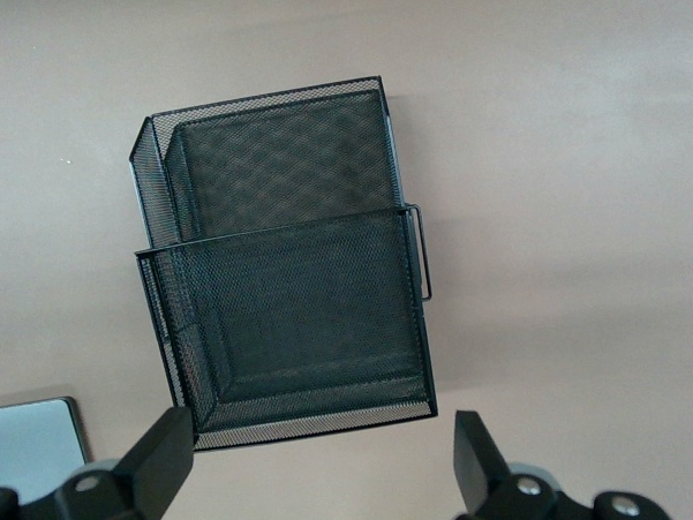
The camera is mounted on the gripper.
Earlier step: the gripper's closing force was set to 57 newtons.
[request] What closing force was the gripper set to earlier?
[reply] The closing force was set to 57 newtons.
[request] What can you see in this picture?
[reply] A dark wire mesh organizer with two compartments lies in view, with part of a flat, pale item at the lower left and two black gripper fingers at the bottom.
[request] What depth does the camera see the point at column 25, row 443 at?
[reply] About 59.6 centimetres
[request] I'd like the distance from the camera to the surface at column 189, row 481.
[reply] About 60.4 centimetres
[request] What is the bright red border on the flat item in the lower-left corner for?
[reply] Its border is black, not red.
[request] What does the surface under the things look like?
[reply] Plain, smooth and pale beige-grey.
